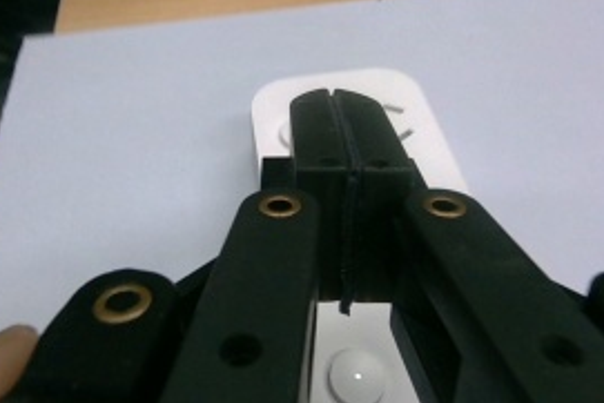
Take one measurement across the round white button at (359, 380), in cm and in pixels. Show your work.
Real size ≈ 1.4 cm
Edge pixels: (328, 380), (384, 380)
Apparent size = 384 - 328 = 56 px
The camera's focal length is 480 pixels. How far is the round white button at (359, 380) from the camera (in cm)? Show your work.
Distance = focal length × real size / apparent size = 480 × 1.4 / 56 = 12.0 cm
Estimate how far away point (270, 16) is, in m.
0.28
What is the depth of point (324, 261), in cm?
8.3
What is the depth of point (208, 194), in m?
0.20
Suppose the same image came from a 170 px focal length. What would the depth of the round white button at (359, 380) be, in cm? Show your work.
Distance = focal length × real size / apparent size = 170 × 1.4 / 56 = 4.2 cm
